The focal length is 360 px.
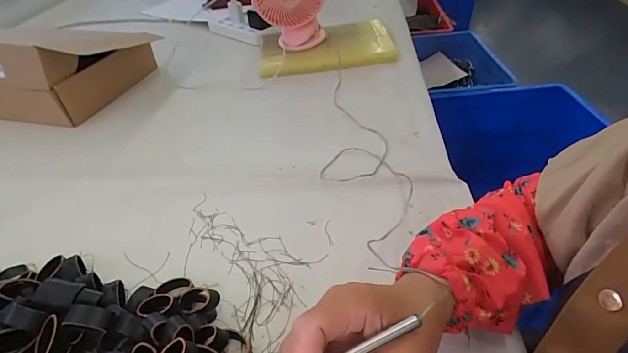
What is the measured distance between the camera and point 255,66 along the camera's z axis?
29.38 inches

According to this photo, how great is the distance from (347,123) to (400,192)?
166mm

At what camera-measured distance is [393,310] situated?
0.763ft

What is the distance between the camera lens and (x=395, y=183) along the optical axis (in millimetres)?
485

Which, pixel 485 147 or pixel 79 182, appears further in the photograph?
pixel 485 147

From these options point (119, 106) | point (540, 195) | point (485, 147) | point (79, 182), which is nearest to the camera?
point (540, 195)

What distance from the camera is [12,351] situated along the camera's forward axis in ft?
1.05

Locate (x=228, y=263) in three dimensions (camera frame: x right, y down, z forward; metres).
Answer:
(-0.100, 0.102, 0.422)

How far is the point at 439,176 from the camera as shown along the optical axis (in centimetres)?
49.5

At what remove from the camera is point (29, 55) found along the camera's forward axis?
0.56 metres

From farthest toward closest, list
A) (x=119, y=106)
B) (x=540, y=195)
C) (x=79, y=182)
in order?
1. (x=119, y=106)
2. (x=79, y=182)
3. (x=540, y=195)

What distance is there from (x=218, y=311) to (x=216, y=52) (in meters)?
0.65

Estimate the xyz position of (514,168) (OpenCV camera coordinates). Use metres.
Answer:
(0.734, -0.028, 1.314)

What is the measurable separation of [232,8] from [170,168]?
1.640ft

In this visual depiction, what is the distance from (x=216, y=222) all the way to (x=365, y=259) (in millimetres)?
196

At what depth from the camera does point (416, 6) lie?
1.89 m

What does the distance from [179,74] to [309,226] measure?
19.81 inches

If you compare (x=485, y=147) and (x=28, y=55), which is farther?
(x=485, y=147)

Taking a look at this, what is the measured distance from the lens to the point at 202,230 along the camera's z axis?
0.46 m

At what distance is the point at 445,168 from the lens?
50.2 centimetres

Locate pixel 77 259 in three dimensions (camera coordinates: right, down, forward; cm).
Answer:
(-27.3, 9.6, 41.5)

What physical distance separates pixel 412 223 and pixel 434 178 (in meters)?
0.08

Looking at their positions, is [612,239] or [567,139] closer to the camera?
[612,239]
